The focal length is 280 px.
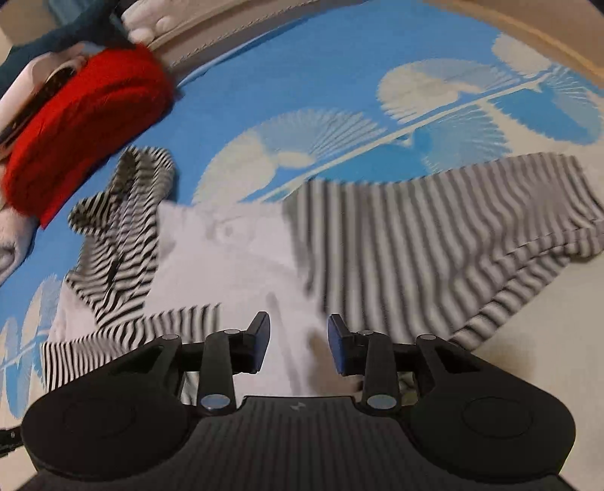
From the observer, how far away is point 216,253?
288mm

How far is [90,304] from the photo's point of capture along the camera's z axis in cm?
32.9

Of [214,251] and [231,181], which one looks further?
[231,181]

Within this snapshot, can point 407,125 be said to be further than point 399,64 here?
No

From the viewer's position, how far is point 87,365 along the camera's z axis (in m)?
0.280

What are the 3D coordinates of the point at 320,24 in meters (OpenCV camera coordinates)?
(0.053, -0.631, 0.581)

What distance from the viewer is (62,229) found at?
51.3 cm

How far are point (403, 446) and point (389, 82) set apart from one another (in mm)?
456

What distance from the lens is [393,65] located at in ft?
1.264

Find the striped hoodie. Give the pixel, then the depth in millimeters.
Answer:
(396, 246), 226 millimeters

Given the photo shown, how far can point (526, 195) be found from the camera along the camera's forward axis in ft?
0.647

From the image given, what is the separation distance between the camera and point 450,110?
300mm

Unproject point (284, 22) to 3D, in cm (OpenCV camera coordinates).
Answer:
(-5.6, -74.4, 67.3)

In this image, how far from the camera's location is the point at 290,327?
23.3 cm

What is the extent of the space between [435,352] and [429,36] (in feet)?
2.063

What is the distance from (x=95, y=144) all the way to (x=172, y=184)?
37.4 centimetres

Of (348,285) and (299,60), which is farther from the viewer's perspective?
(299,60)

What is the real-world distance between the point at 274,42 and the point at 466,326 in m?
0.771
